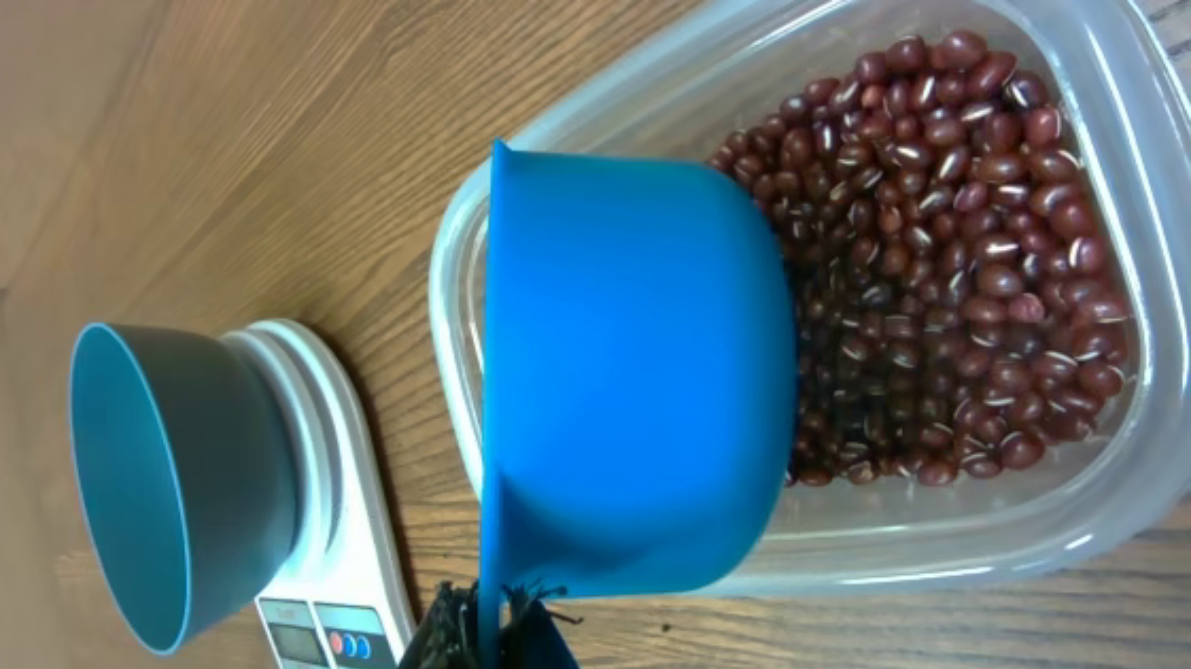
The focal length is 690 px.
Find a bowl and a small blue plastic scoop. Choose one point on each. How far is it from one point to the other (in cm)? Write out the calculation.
Bowl: at (890, 534), depth: about 12.9 cm
Small blue plastic scoop: at (642, 311), depth: about 9.7 cm
Gap in the image plane: about 6.6 cm
Depth gap = 12.9 - 9.7 = 3.2 cm
Total distance = sqrt(gap in the image plane^2 + depth gap^2) = sqrt(6.6^2 + 3.2^2) = 7.3 cm
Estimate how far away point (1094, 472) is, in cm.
10.5
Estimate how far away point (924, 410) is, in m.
0.148
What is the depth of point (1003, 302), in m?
0.133
